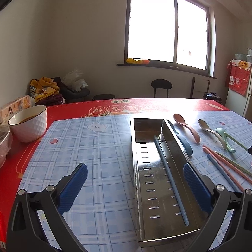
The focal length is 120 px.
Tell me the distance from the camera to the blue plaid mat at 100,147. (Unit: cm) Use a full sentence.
The blue plaid mat at 100,147 is at a depth of 26.8 cm.

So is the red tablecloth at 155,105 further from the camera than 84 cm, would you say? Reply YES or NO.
NO

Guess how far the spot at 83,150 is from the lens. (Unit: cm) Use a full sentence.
In camera coordinates, the spot at 83,150 has a depth of 25.9 cm.

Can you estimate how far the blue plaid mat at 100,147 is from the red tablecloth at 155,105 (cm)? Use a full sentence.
The red tablecloth at 155,105 and the blue plaid mat at 100,147 sit about 36.9 cm from each other.

